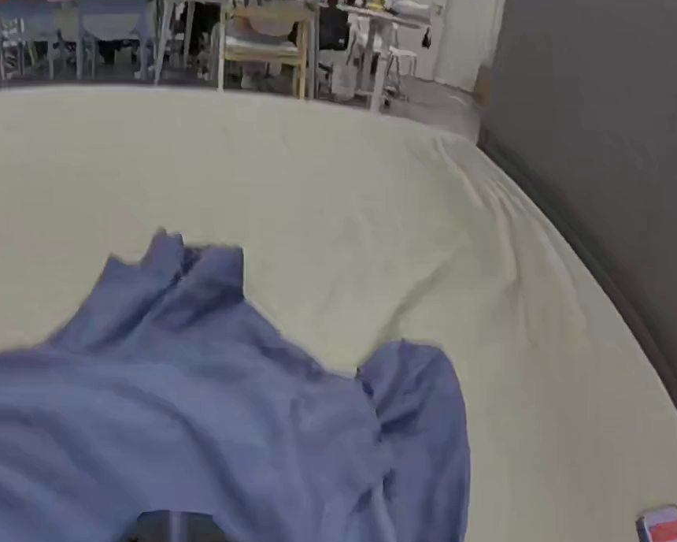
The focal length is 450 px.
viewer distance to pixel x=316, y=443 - 0.307 meters
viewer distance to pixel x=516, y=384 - 0.452 meters
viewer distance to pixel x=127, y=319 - 0.362 meters
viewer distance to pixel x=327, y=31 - 3.703 meters
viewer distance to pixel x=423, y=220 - 0.699 meters
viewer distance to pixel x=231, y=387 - 0.329 meters
